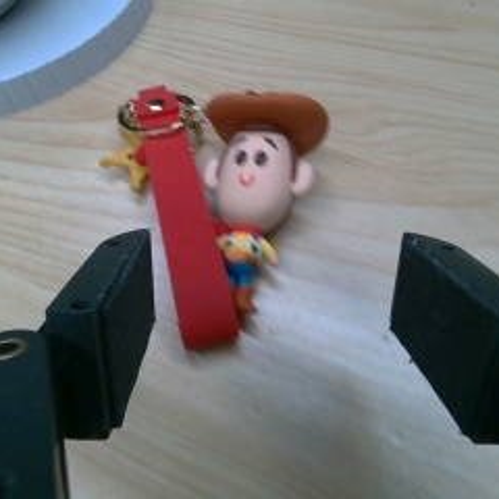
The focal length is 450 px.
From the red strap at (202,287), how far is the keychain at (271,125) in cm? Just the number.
5.7
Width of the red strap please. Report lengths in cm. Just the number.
1.5
